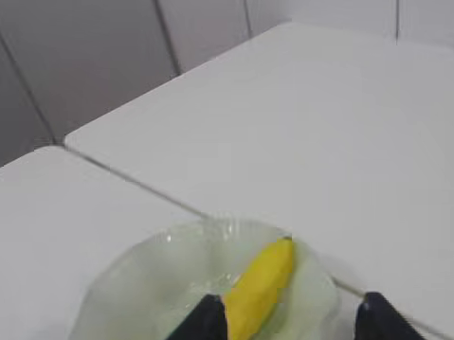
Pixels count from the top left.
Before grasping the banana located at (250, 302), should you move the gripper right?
nope
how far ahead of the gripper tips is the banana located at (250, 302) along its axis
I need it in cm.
23.5
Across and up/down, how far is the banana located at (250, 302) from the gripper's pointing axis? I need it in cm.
left: 2.9; down: 16.8
